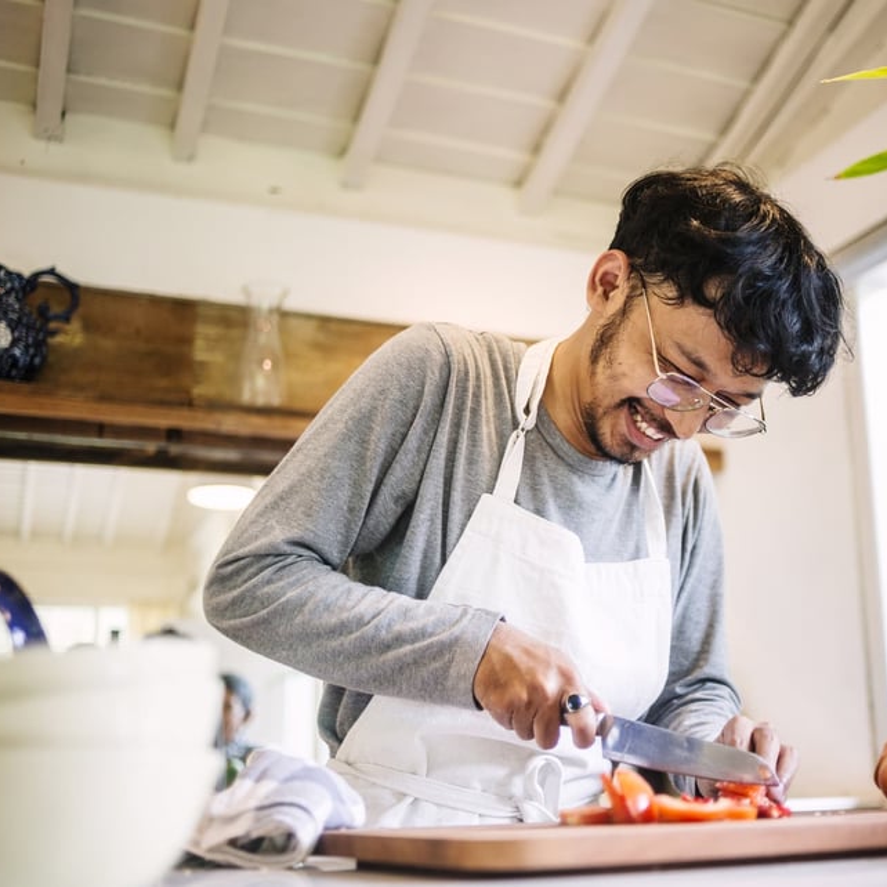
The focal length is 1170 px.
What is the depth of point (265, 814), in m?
0.88
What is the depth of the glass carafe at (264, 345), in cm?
310.5
